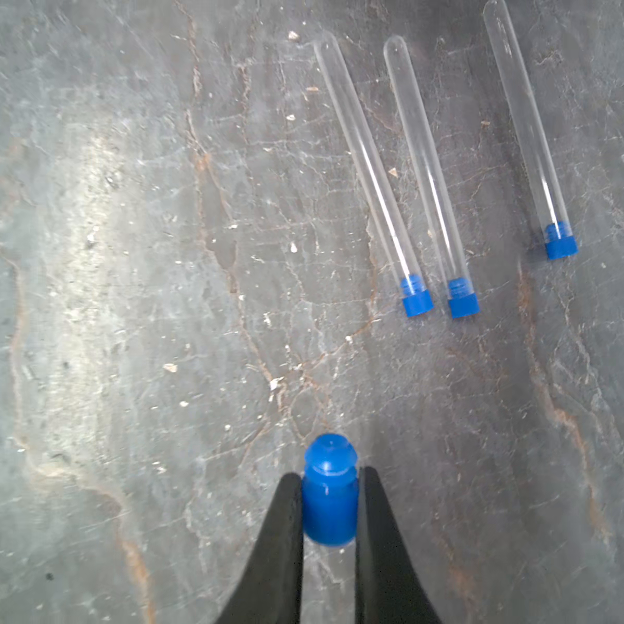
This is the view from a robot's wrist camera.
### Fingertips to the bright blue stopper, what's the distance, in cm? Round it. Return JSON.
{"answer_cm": 1}

